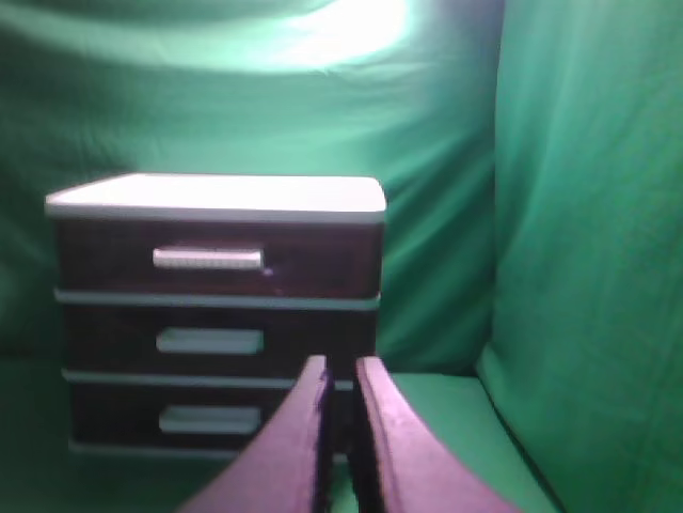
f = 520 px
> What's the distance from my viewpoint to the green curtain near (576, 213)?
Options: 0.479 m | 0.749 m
0.479 m
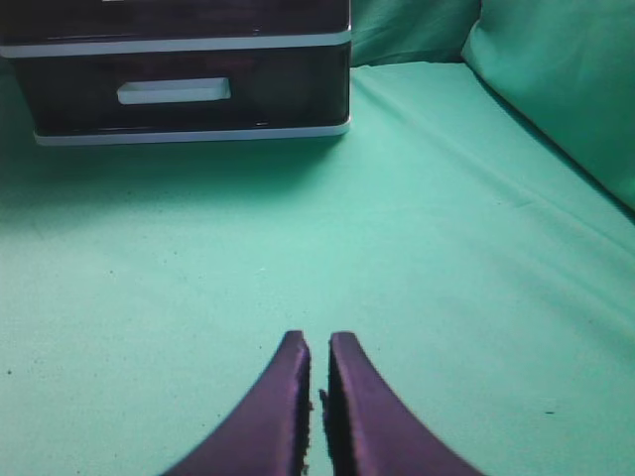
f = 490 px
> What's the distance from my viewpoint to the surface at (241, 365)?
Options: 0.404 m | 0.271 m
0.271 m
